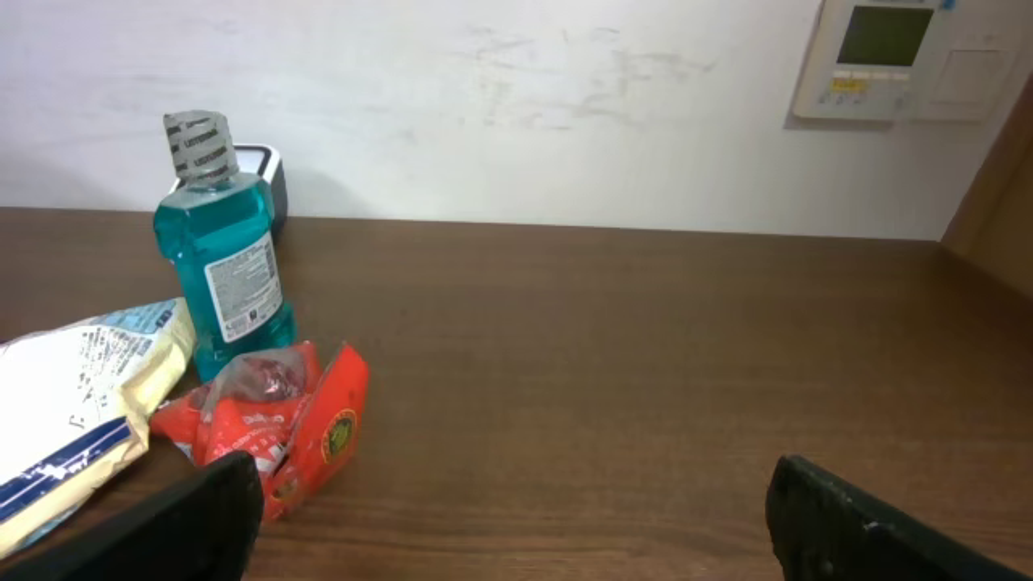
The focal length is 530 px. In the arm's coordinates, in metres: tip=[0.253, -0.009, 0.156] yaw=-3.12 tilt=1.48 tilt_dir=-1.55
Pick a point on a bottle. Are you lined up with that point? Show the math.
Bottle: pixel (221, 242)
Spot straight below the gripper: below the image
Offset right in the image ~ -0.169 m
Offset up in the image ~ 0.214 m
Image right, in the arm's axes = (cos(yaw), sin(yaw)) = (cos(-3.12), sin(-3.12)) = (-1.000, -0.022)
Image up, in the arm's axes = (-sin(yaw), cos(yaw)) = (0.022, -1.000)
Move = offset right * image right + offset up * image up = -0.169 * (-1.000, -0.022) + 0.214 * (0.022, -1.000) = (0.174, -0.210) m
Goal = tip + move = (0.253, -0.009) + (0.174, -0.210) = (0.427, -0.219) m
Length of the move = sqrt(0.174**2 + (-0.210)**2) = 0.273 m
Lined up (within 0.02 m)? 0.273 >= 0.02, so no
